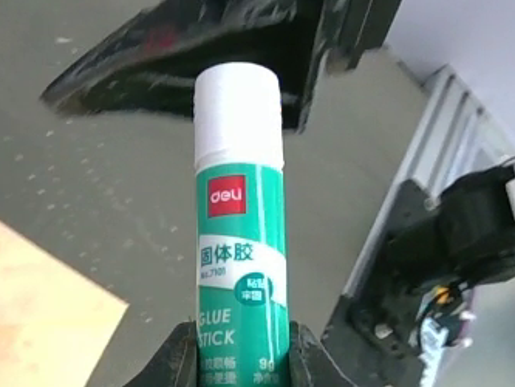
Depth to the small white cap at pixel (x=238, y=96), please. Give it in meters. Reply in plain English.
Measured from the camera, the small white cap at pixel (x=238, y=96) is 0.131 m away.

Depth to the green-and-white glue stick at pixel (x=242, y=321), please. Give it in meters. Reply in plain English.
Measured from the camera, the green-and-white glue stick at pixel (x=242, y=321) is 0.120 m away.

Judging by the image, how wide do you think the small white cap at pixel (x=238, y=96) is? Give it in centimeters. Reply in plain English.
The span of the small white cap at pixel (x=238, y=96) from edge to edge is 1.9 cm.

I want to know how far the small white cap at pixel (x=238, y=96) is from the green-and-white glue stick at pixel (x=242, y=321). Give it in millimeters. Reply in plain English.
The small white cap at pixel (x=238, y=96) and the green-and-white glue stick at pixel (x=242, y=321) sit about 49 mm from each other.

